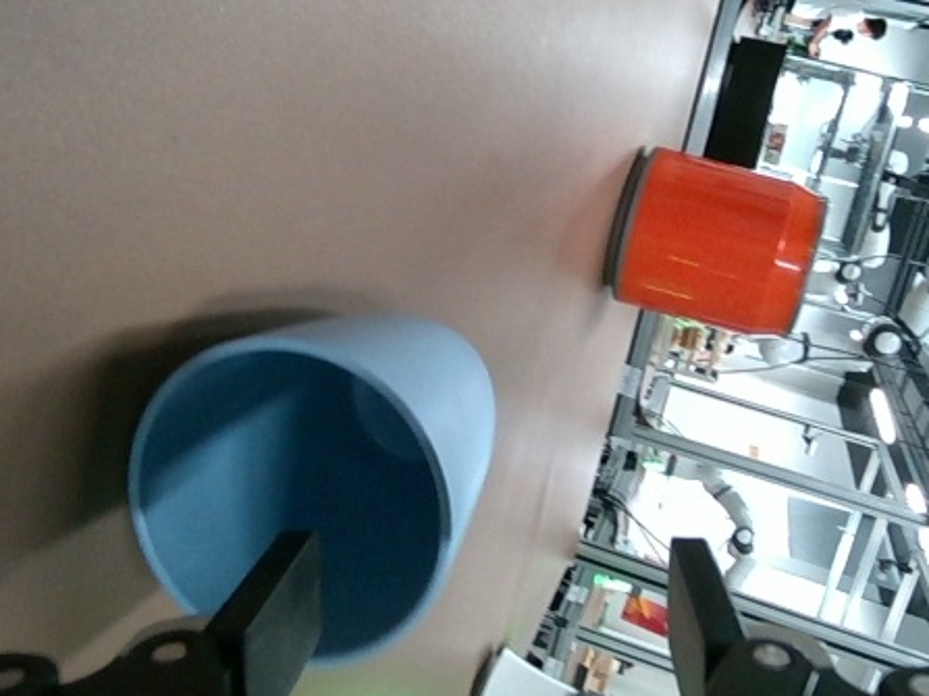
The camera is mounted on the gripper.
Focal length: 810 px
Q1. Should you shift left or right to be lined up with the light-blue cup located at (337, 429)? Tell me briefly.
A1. Left!

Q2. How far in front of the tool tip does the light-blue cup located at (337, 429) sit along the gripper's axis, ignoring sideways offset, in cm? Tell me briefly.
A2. The light-blue cup located at (337, 429): 9.4 cm.

